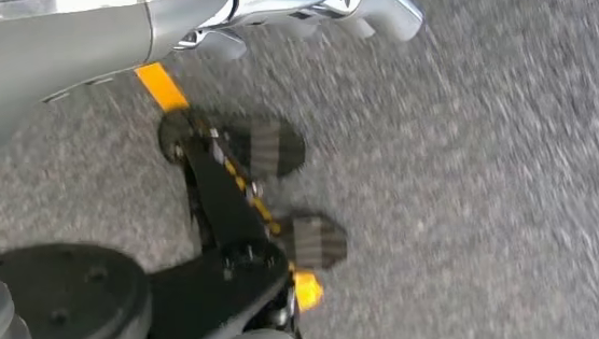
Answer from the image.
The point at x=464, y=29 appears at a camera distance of 23.0 in.
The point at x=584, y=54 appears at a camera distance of 22.3 in.
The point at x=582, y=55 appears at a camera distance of 22.4 in.
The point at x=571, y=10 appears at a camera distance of 21.6 in.
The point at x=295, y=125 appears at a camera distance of 27.3 in.
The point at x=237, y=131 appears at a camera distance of 27.8 in.
